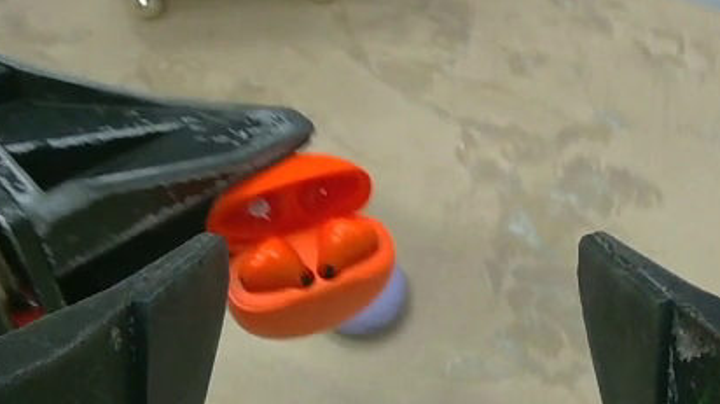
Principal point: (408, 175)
Operator: Give the tiny red-orange earbud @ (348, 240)'s coordinates in the camera frame, in inches, with axes x forward, y right, z down.
Robot: (7.4, -0.6, 0.7)
